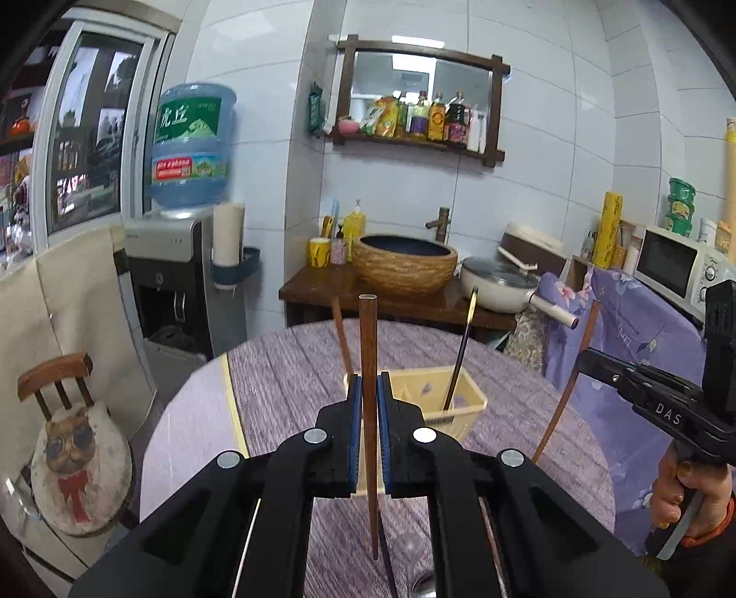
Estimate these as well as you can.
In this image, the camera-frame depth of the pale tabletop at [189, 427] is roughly 340 millimetres.
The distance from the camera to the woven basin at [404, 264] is 835 millimetres.
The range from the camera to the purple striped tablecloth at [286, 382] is 481 millimetres.
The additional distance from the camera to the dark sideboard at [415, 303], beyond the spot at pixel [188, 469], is 594 millimetres.
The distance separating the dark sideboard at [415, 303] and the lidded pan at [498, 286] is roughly 269 millimetres.
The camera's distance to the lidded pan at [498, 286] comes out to 797 millimetres.
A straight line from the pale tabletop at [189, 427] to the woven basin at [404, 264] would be 699 millimetres long.
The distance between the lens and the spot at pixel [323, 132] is 855 millimetres.
